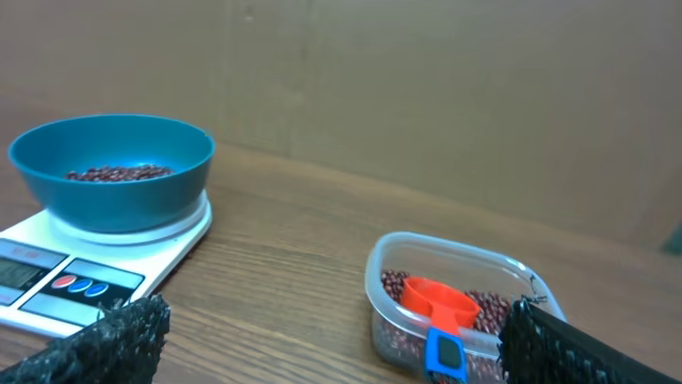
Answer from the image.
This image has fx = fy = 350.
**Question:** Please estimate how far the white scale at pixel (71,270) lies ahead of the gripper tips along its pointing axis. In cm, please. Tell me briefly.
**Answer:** 16.3 cm.

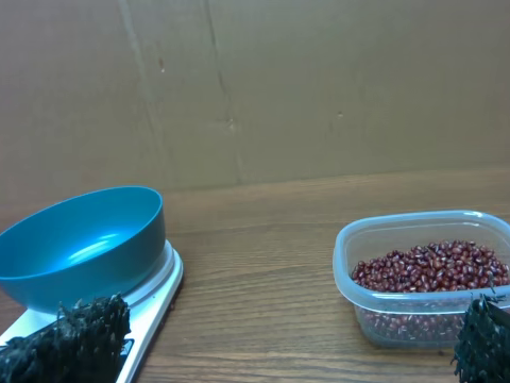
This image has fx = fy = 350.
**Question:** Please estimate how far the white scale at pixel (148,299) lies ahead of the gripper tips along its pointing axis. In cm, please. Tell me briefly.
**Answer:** 20.1 cm.

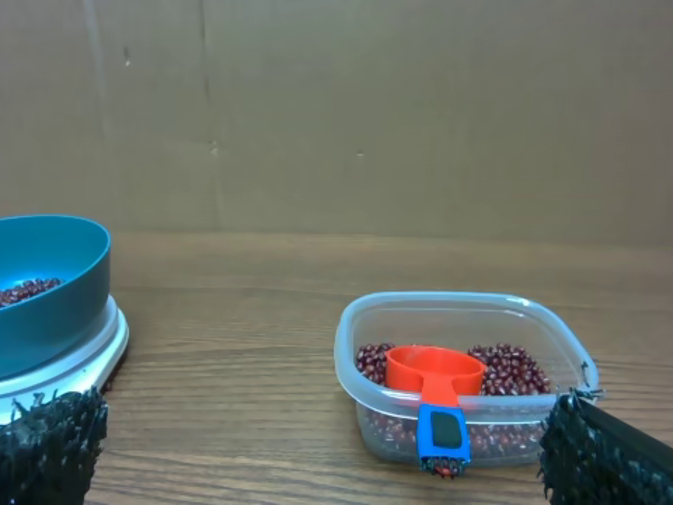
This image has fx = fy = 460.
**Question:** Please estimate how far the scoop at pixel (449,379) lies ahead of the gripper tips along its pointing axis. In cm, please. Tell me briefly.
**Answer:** 14.0 cm.

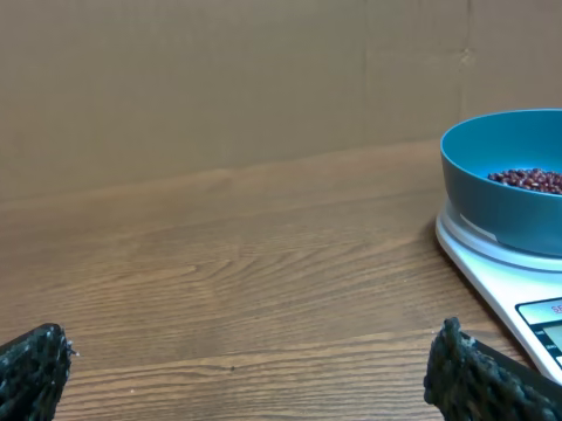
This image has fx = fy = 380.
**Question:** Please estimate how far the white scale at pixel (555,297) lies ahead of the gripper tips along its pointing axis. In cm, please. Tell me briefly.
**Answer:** 14.6 cm.

